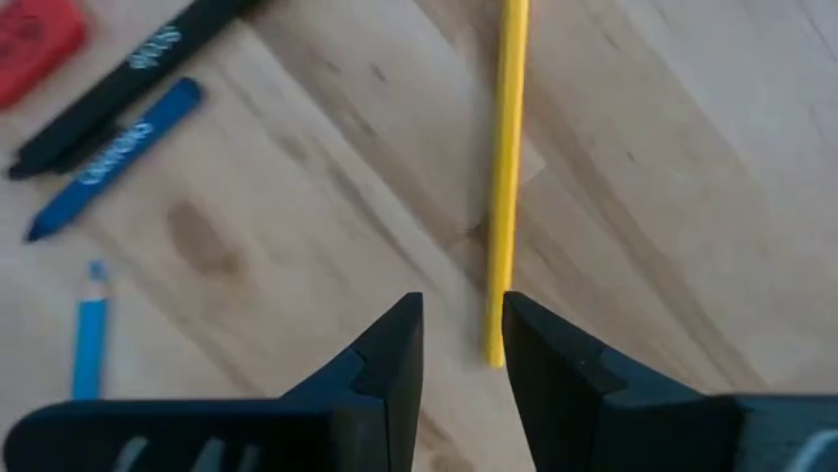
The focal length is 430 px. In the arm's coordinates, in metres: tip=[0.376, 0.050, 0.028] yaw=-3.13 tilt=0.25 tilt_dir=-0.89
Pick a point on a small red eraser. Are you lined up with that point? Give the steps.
Small red eraser: at (42, 24)
Spot straight below the gripper: (474, 274)
Offset right in the picture: about -0.147 m
Offset up in the picture: about 0.084 m
Picture right, in the arm's axes = (cos(yaw), sin(yaw)) = (cos(-3.13), sin(-3.13)) = (-1.000, -0.012)
Picture up, in the arm's axes = (-sin(yaw), cos(yaw)) = (0.012, -1.000)
Move = offset right * picture right + offset up * picture up = -0.147 * (-1.000, -0.012) + 0.084 * (0.012, -1.000) = (0.148, -0.082) m
Target = tip + move = (0.376, 0.050) + (0.148, -0.082) = (0.524, -0.032) m
Length of the move = sqrt(0.148^2 + (-0.082)^2) = 0.169 m
Lined up (within 0.02 m)? 0.169 >= 0.02, so no
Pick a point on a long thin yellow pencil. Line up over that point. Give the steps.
Long thin yellow pencil: at (502, 270)
Spot straight below the gripper: (474, 274)
Offset right in the picture: about 0.009 m
Offset up in the picture: about 0.003 m
Picture right, in the arm's axes = (cos(yaw), sin(yaw)) = (cos(-3.13), sin(-3.13)) = (-1.000, -0.012)
Picture up, in the arm's axes = (-sin(yaw), cos(yaw)) = (0.012, -1.000)
Move = offset right * picture right + offset up * picture up = 0.009 * (-1.000, -0.012) + 0.003 * (0.012, -1.000) = (-0.009, -0.003) m
Target = tip + move = (0.376, 0.050) + (-0.009, -0.003) = (0.367, 0.047) m
Length of the move = sqrt((-0.009)^2 + (-0.003)^2) = 0.009 m
Lined up before the move (within 0.02 m)? 0.009 < 0.02, so yes
